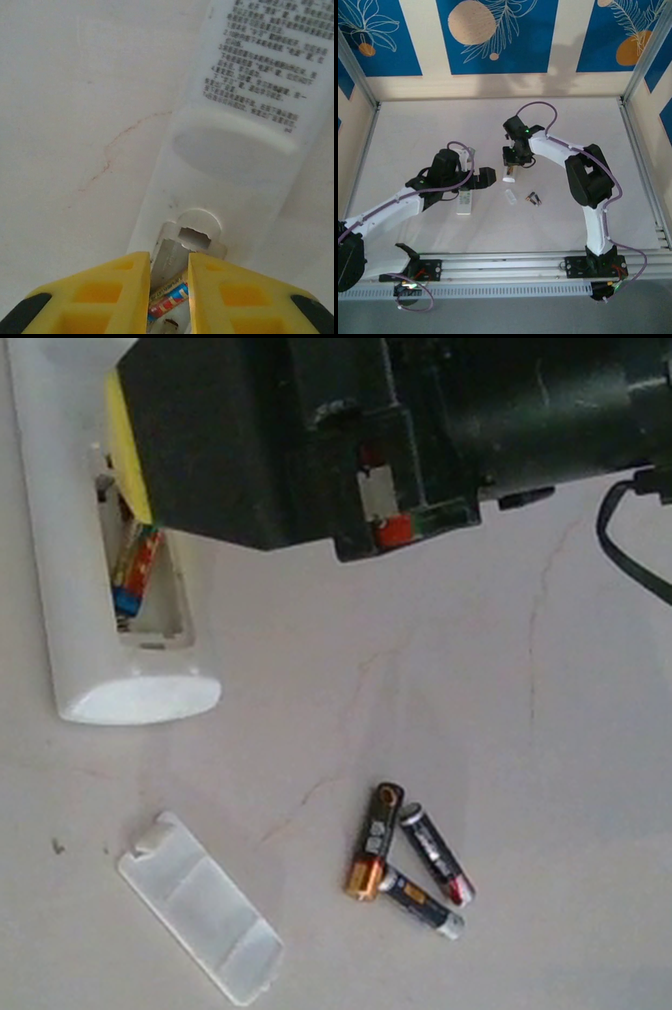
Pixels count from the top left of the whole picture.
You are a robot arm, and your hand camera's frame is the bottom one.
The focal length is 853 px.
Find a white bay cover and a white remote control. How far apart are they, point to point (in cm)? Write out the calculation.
White bay cover: pixel (202, 909), depth ≈ 25.3 cm
White remote control: pixel (82, 460), depth ≈ 23.8 cm
Gap in the image plane ≈ 13.3 cm
Depth gap = 25.3 − 23.8 = 1.5 cm
Total distance = √(gap in the image plane² + depth gap²) = √(13.3² + 1.5²) = 13.4 cm
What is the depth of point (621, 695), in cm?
43.1
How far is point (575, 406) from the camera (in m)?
0.151
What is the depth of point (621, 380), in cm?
14.6
